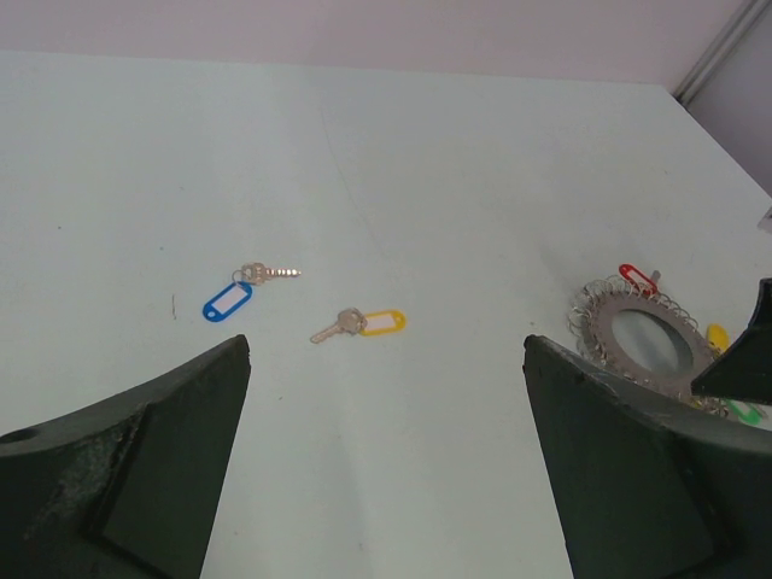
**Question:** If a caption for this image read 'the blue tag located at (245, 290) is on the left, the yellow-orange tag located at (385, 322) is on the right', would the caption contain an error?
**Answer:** no

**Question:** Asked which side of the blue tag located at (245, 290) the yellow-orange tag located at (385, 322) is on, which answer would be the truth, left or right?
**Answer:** right

